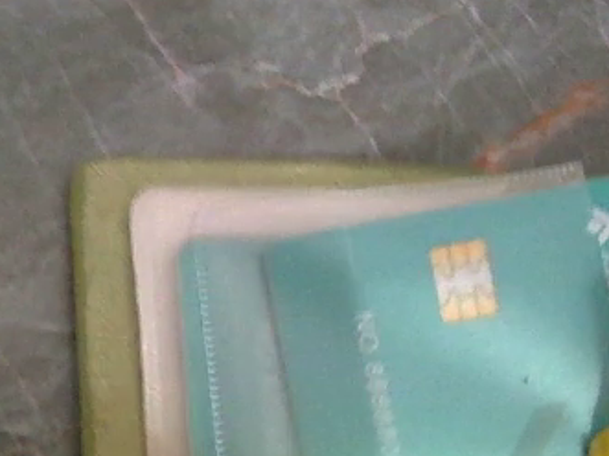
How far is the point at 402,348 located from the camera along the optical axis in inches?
4.02

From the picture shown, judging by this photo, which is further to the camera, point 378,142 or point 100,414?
point 378,142

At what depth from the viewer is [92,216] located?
10.2 centimetres

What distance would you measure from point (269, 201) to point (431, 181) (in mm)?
34

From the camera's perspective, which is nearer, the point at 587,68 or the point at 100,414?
the point at 100,414

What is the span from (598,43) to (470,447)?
98 mm

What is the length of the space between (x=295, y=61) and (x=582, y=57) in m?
0.07

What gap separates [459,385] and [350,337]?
1.7cm

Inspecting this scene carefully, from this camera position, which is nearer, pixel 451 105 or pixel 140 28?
pixel 140 28

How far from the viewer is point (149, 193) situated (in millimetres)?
105

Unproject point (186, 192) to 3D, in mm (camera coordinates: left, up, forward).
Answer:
(18, 5, 107)

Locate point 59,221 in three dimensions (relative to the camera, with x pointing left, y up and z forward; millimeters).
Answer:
(34, 1, 100)

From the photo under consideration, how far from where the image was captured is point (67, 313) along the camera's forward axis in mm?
97

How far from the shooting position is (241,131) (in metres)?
0.12

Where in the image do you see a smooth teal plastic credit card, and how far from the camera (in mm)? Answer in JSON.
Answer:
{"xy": [460, 385], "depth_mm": 103}

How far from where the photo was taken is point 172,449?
9.4 cm

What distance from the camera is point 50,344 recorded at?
9.5 cm

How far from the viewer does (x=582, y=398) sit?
0.11 metres

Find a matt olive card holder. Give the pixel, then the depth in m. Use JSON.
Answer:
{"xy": [103, 368], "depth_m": 0.096}
